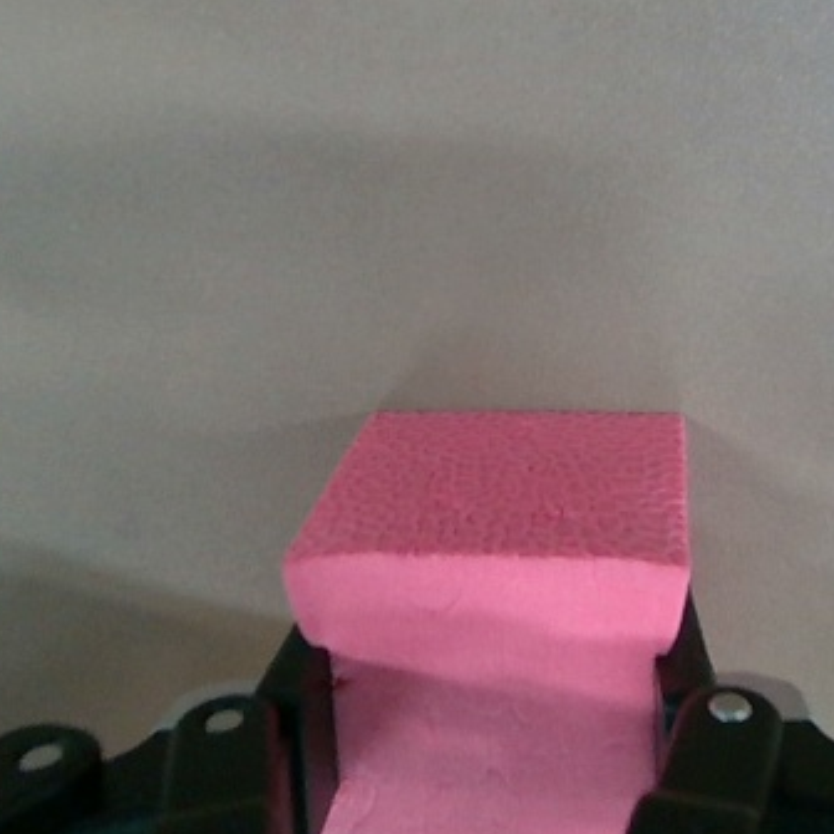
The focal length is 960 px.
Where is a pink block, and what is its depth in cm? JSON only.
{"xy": [490, 564], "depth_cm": 12.2}
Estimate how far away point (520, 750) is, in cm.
12.8
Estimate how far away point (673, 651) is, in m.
0.13
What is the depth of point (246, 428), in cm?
18.7
